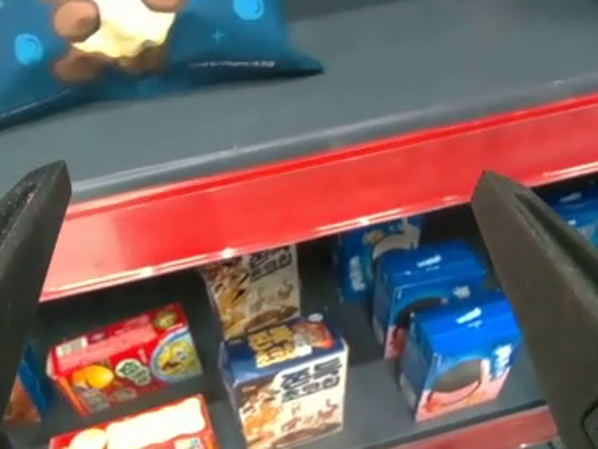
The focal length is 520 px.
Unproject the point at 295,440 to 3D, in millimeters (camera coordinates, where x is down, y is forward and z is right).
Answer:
(226, 551, -6)

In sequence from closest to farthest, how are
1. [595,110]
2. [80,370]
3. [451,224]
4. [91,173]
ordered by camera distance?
[91,173]
[595,110]
[80,370]
[451,224]

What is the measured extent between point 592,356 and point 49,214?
10.2cm

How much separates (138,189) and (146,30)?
0.254 feet

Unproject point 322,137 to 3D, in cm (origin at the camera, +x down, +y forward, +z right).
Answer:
(-4.4, 26.3, 1.1)

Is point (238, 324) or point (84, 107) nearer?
point (84, 107)

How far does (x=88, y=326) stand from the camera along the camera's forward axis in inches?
22.87

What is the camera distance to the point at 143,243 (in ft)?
0.820

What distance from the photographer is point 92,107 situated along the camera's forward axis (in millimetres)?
287

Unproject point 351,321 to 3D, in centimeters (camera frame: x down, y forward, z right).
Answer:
(12.2, 67.5, 6.3)

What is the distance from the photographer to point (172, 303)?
588 millimetres

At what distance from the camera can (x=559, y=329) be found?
96mm

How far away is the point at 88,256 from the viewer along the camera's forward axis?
243 mm

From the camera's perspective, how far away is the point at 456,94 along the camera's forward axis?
28.8 cm

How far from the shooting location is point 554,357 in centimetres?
9.8

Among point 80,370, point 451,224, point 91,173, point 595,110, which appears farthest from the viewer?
point 451,224

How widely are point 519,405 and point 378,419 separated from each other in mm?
155

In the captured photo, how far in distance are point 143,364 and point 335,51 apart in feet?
1.351

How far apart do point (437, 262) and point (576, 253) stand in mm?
496

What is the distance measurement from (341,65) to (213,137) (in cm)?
9.8

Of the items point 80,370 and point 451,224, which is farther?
point 451,224

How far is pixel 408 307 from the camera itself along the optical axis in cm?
58.3

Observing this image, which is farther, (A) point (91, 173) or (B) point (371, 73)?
(B) point (371, 73)
